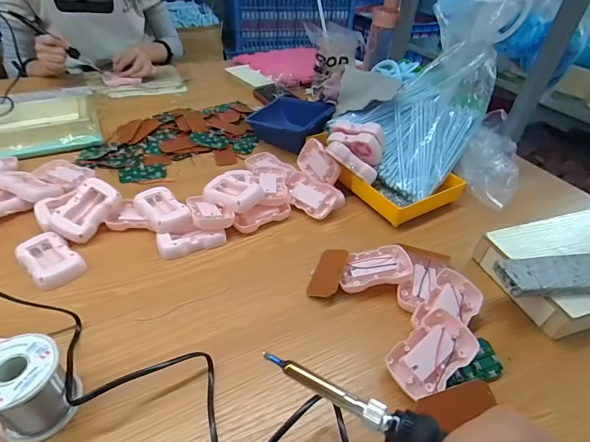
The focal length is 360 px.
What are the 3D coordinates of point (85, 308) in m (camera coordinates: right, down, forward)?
(-0.231, 0.097, 0.394)

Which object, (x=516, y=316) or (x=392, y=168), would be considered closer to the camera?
(x=516, y=316)

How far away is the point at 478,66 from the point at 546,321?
17.51 inches

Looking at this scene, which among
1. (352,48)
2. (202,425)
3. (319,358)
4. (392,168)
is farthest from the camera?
(352,48)

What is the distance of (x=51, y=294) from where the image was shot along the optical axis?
40.2 cm

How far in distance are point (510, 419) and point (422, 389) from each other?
21.9cm

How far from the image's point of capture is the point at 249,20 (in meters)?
2.116

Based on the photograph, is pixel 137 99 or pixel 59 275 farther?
pixel 137 99

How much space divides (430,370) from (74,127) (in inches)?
26.64

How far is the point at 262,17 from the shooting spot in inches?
83.09

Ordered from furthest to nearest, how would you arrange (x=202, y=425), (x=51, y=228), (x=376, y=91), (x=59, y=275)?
(x=376, y=91)
(x=51, y=228)
(x=59, y=275)
(x=202, y=425)

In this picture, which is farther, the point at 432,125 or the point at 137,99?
the point at 137,99

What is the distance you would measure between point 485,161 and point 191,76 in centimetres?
76.1

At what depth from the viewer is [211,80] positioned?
0.950 metres

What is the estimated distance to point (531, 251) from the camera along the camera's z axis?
17.45 inches

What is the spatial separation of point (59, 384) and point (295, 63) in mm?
874

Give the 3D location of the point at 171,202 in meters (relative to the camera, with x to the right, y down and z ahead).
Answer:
(-0.174, -0.026, 0.501)

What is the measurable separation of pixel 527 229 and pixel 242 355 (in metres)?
0.393

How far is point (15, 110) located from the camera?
0.688m

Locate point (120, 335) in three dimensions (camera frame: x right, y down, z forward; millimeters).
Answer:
(-183, 120, 375)

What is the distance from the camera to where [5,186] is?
0.506 meters

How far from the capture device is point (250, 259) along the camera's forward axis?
46.5cm

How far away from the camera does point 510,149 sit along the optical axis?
611mm
